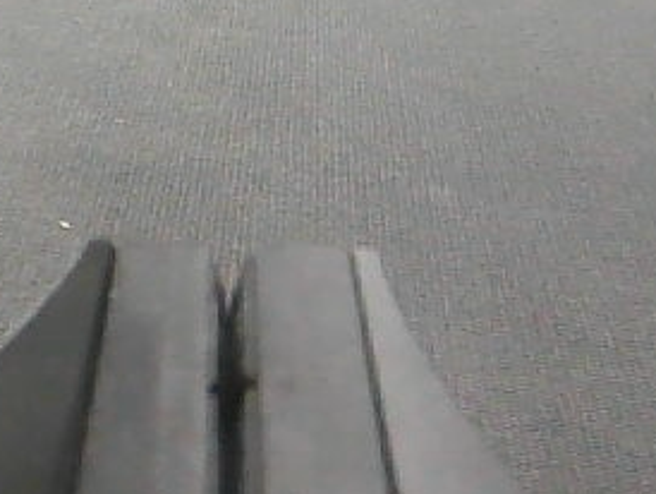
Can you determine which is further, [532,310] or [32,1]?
[32,1]

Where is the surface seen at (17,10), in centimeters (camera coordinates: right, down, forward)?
(-12.0, -9.0, 44.3)

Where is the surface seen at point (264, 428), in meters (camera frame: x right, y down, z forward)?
(-0.005, 0.013, 0.090)

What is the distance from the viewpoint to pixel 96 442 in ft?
0.282

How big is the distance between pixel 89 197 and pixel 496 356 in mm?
124

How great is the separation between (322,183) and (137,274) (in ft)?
0.836

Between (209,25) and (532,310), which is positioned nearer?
(532,310)

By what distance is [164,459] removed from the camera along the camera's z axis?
8.5cm

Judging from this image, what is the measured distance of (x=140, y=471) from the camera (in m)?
0.084

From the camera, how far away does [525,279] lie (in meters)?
0.338

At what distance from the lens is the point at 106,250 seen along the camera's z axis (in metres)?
0.117

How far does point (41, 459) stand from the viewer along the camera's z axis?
8.0 cm

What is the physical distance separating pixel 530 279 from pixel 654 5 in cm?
22.4

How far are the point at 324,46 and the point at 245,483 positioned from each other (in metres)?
0.371

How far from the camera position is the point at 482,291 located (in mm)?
334

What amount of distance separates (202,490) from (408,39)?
1.289ft

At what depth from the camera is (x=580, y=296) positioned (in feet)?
1.108

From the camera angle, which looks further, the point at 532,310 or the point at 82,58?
the point at 82,58

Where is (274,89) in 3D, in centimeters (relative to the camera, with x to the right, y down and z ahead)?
(-1.8, -5.5, 41.2)

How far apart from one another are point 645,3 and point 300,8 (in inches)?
5.95

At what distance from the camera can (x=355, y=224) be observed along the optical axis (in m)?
0.347
